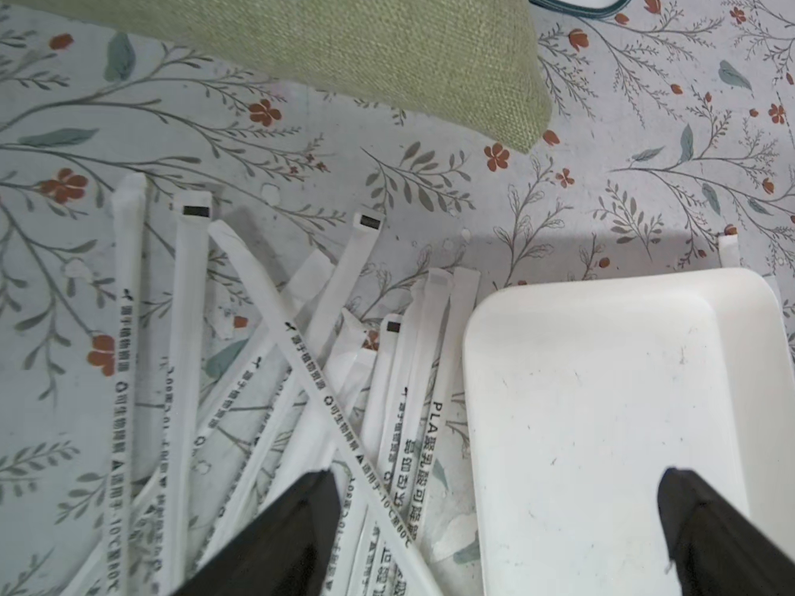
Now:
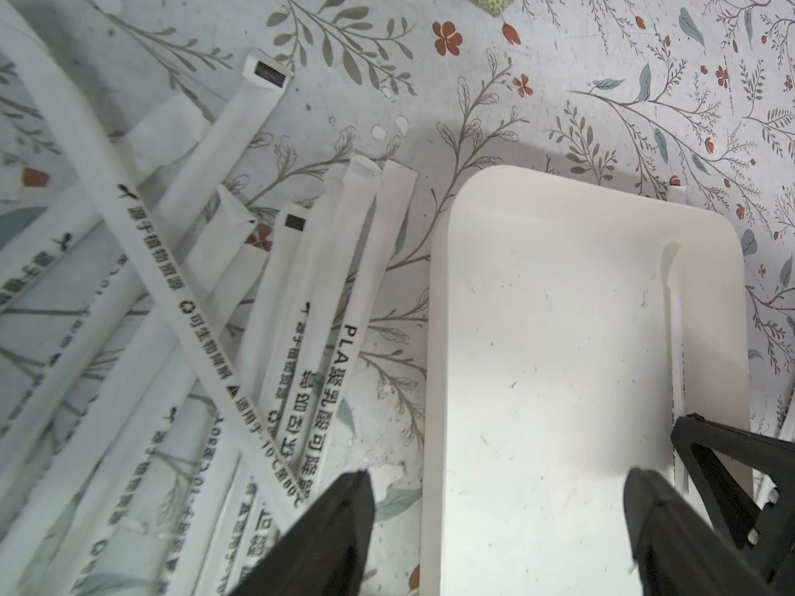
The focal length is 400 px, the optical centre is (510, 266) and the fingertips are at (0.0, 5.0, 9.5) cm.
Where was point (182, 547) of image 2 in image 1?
[334, 573]
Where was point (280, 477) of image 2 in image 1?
[394, 523]
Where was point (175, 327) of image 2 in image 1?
[323, 414]
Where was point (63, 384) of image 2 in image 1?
[261, 457]
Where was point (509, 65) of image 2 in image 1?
[551, 164]
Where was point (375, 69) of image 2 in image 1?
[443, 197]
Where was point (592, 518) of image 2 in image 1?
[651, 581]
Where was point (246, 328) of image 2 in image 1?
[366, 409]
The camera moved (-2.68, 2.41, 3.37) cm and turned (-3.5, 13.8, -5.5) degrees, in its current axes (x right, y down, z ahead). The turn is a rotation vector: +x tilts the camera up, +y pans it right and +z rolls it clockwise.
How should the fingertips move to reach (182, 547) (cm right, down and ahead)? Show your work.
Same point in image 1: (334, 573)
Lens distortion: small, but non-square pixels can throw off triangulation
Depth by eye ≈ 12.6 cm
Right of the camera ≈ -10.4 cm
Down from the camera ≈ 8.4 cm
Offset = (right, down, depth) − fingertips = (-10.4, 8.4, 12.6) − (0.0, 5.0, 9.5) = (-10.4, 3.4, 3.1) cm
Would closing now pinch that exact spot? no
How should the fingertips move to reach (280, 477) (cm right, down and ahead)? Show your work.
Same point in image 1: (394, 523)
Lens distortion: small, but non-square pixels can throw off triangulation
Depth by eye ≈ 14.0 cm
Right of the camera ≈ -8.0 cm
Down from the camera ≈ 6.9 cm
Offset = (right, down, depth) − fingertips = (-8.0, 6.9, 14.0) − (0.0, 5.0, 9.5) = (-8.0, 1.9, 4.5) cm
Would closing now pinch that exact spot? no
